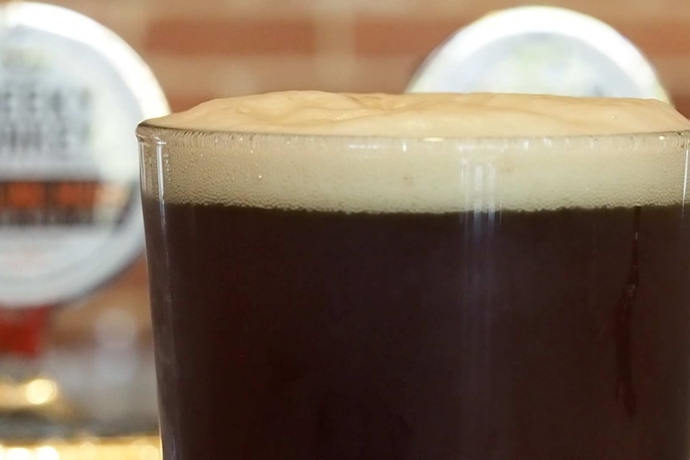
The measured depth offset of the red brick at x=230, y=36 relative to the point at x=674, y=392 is 0.70 m.
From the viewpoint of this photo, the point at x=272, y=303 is 0.87 m away.
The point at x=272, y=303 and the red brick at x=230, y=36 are 0.79 m apart.
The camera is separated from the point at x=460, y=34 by 1.60 m.
